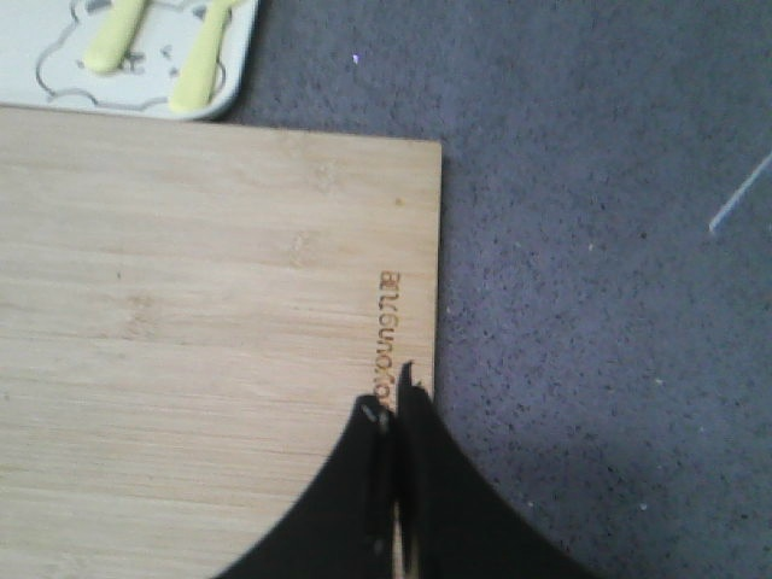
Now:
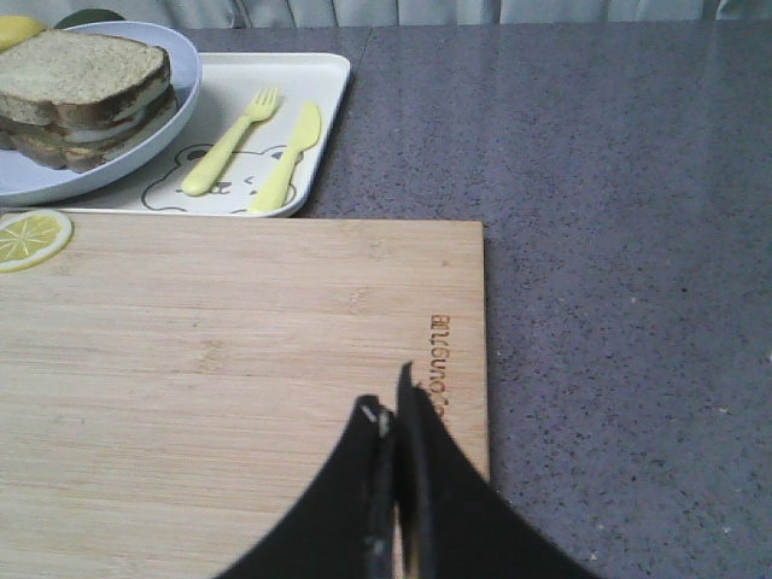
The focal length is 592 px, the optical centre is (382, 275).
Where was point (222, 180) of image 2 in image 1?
[134, 50]
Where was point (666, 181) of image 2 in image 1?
[648, 84]
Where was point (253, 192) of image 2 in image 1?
[174, 72]
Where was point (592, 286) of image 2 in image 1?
[552, 227]
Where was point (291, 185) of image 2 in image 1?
[219, 63]
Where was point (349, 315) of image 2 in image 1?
[291, 268]
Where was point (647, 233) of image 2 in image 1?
[617, 157]
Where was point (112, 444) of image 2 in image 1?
[41, 425]
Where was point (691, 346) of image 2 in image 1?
[640, 306]
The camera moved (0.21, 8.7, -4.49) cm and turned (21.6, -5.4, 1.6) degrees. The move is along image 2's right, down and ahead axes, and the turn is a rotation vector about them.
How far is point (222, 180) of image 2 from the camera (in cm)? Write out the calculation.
Same point in image 1: (134, 50)
Lens distortion: small
With the camera's turn undone = (134, 50) rotated by (-21.6, 5.4, -1.6) degrees = (208, 292)
Shift in y = 292 - 180 = 112 px
Pixels from centre = 292 - 275 = 17 px
Depth = (focal length * move down - pixels from centre * move ahead) / shift = (592 * 8.7 - 17 * (-4.49)) / 112 = (5150.4 - (-76.33)) / 112 = 5226.73 / 112 = 46.7 cm
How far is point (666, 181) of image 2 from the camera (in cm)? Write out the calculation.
Same point in image 1: (648, 84)
Lens distortion: small
With the camera's turn undone = (648, 84) rotated by (-21.6, 5.4, -1.6) degrees = (701, 302)
Shift in y = 302 - 181 = 121 px
Pixels from centre = 302 - 275 = 27 px
Depth = (focal length * move down - pixels from centre * move ahead) / shift = (592 * 8.7 - 27 * (-4.49)) / 121 = (5150.4 - (-121.23)) / 121 = 5271.63 / 121 = 43.6 cm
